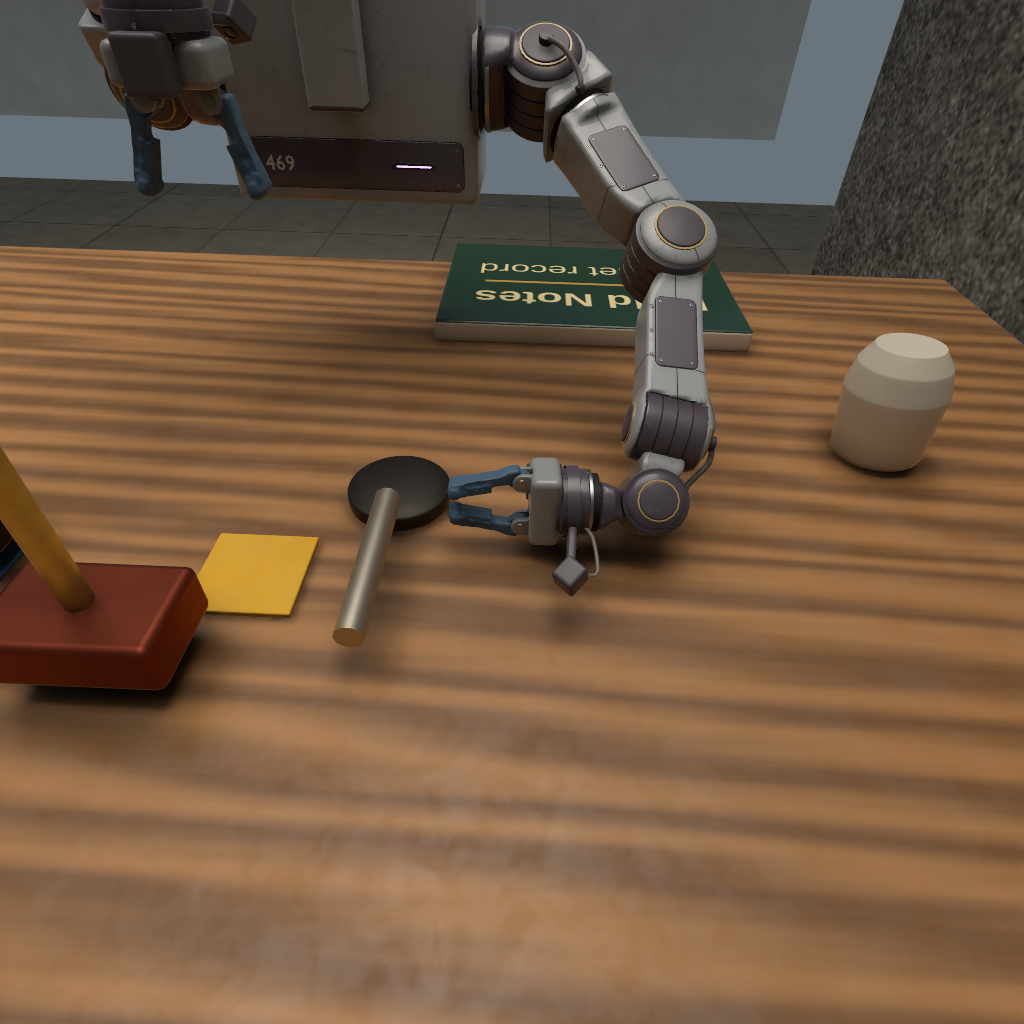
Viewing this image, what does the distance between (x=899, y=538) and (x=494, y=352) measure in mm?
583

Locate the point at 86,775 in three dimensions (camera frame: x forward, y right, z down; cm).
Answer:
(45.3, -30.7, 19.0)

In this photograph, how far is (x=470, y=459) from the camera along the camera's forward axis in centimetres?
74.4

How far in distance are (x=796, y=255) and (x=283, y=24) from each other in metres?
3.46

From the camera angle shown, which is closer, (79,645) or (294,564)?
(79,645)

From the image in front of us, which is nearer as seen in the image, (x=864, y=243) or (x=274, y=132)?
(x=274, y=132)

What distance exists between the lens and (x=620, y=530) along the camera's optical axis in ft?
2.16

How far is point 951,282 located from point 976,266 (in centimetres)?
11.0

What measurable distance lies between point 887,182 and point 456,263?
84.88 inches

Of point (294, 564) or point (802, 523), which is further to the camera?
point (802, 523)

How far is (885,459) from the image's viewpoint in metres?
0.72

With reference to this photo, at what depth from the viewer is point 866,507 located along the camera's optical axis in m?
0.69

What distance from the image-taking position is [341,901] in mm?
397

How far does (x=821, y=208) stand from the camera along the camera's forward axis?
4129mm

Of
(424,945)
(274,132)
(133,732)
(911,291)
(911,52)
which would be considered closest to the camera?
(424,945)

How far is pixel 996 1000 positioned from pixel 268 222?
4.22 m

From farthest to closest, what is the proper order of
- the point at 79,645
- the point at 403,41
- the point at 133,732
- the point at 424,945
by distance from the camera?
the point at 403,41 → the point at 133,732 → the point at 79,645 → the point at 424,945

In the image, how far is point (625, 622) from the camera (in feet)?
1.86

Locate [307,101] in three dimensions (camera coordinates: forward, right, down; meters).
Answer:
(0.709, -0.231, -0.464)

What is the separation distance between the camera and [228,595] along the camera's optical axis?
1.877 ft

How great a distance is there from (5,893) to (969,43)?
2912mm

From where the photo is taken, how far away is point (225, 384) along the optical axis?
85.8cm

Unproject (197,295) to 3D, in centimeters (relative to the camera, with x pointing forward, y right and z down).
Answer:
(107.1, -53.6, -36.9)
